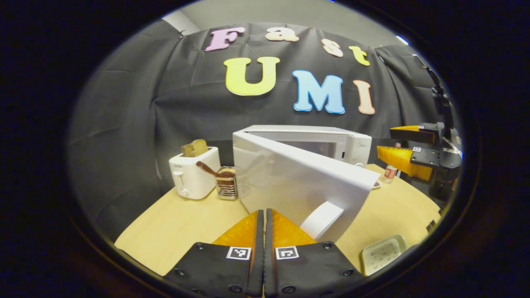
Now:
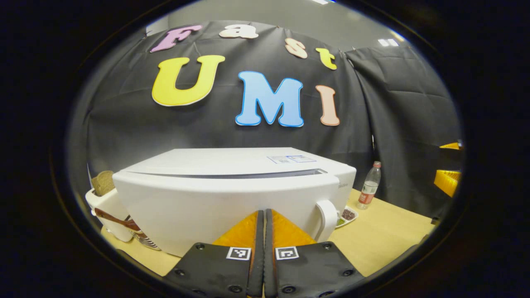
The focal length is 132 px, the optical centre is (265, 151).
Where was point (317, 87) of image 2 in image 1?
[354, 81]
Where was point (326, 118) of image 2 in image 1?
[364, 108]
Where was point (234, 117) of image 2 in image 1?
[292, 105]
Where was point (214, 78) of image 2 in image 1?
[275, 76]
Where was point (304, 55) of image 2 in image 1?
[340, 54]
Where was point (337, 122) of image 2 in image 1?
[372, 111]
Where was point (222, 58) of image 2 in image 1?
[278, 59]
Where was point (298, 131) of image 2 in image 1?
[341, 117]
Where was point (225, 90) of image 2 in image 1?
[283, 84]
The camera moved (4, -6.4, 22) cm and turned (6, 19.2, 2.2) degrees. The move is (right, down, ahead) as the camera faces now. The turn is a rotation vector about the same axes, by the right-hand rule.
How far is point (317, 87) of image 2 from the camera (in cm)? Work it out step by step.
In image 1: (354, 81)
Lens distortion: too large to triangulate
Depth by eye ≈ 71.9 cm
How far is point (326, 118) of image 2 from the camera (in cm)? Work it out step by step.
In image 1: (364, 108)
Lens distortion: too large to triangulate
Depth by eye ≈ 75.3 cm
